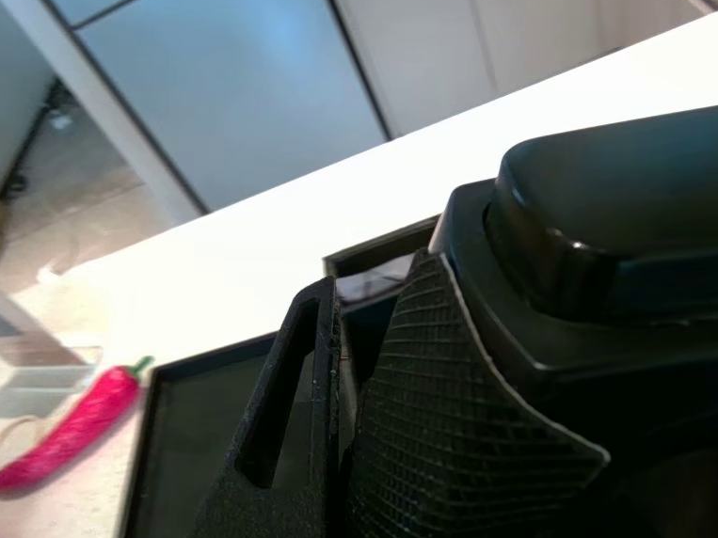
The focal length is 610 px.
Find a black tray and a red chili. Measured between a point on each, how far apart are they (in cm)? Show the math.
Black tray: pixel (167, 457), depth ≈ 43.9 cm
Red chili: pixel (67, 427), depth ≈ 47.2 cm
Offset across the image ≈ 8.9 cm
Depth offset = 47.2 - 43.9 = 3.3 cm
Distance = √(offset across the image² + depth offset²) = √(8.9² + 3.3²) = 9.5 cm
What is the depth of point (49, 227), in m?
2.822
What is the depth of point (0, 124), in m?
3.472
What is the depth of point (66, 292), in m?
0.642
